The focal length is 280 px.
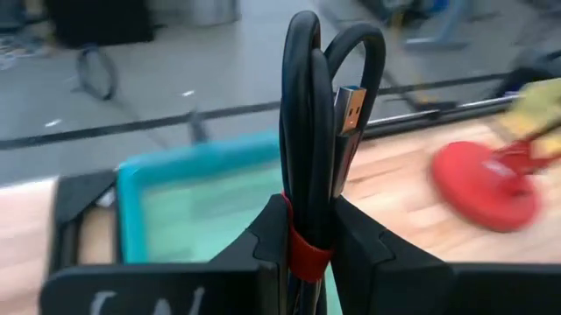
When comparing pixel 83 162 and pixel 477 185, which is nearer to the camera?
pixel 477 185

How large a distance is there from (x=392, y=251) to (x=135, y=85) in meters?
2.031

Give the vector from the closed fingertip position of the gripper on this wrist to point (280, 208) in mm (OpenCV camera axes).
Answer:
(-11, -3, -18)

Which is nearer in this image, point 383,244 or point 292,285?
point 383,244

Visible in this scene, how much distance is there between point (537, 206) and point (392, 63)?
7.328 ft

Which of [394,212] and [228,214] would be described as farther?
[394,212]

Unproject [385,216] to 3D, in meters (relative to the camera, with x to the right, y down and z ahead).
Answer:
(0.134, 0.074, 0.370)

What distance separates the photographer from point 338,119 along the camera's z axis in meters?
0.093

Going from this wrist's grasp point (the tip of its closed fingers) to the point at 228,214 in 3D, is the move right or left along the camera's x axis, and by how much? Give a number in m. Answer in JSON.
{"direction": "left", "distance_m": 0.076}

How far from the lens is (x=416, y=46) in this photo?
8.517 ft

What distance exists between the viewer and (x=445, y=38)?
2.610 metres

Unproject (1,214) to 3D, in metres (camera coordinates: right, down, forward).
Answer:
(-0.308, 0.060, 0.308)

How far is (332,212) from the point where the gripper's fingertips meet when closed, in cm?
2.1

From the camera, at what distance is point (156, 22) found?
2.301 m

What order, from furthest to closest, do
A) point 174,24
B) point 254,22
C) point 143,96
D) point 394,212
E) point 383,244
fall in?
1. point 254,22
2. point 174,24
3. point 143,96
4. point 394,212
5. point 383,244

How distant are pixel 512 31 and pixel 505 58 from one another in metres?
0.683

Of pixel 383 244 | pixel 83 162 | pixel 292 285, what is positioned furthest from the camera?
pixel 83 162

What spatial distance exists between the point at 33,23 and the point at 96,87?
2.531 feet

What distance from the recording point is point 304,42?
8.1cm

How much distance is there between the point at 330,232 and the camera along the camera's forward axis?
8.8 centimetres

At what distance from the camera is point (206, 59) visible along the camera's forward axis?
2.065 meters

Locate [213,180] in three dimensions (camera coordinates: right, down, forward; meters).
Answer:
(-0.090, 0.027, 0.369)

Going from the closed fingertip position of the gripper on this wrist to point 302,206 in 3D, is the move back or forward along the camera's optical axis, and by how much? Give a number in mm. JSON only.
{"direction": "back", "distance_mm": 22}

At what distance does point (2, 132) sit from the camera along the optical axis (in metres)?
1.437

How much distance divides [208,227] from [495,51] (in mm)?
3387

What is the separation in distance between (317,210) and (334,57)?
48mm

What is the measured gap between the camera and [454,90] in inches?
86.90
